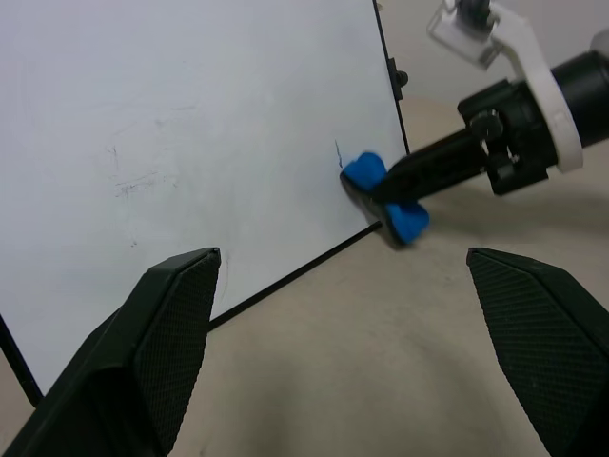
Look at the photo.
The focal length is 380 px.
The spot at pixel (x=454, y=426): more than 10 cm from the lens or not? -> Yes
Say the depth of the spot at pixel (x=105, y=24). Measure in centimetres. -> Estimated at 16.4 cm.
I want to know how far the spot at pixel (x=600, y=307) is from the camera. Measure in centimetres. -> Depth: 6.7 cm.
Give the depth of the spot at pixel (x=133, y=188) relative to the camera. Measure in centimetres. -> The depth is 17.2 cm.
Which is the closer of the two, the spot at pixel (x=108, y=220) or the spot at pixel (x=370, y=258)? -> The spot at pixel (x=108, y=220) is closer.
Estimate how far from the lens the spot at pixel (x=179, y=22) is. Measure in centimetres. -> Looks like 18.6 cm.
Give me the direct distance from the spot at pixel (x=133, y=188) to the spot at pixel (x=370, y=258). Measure in centimetres. -> ~15.0 cm
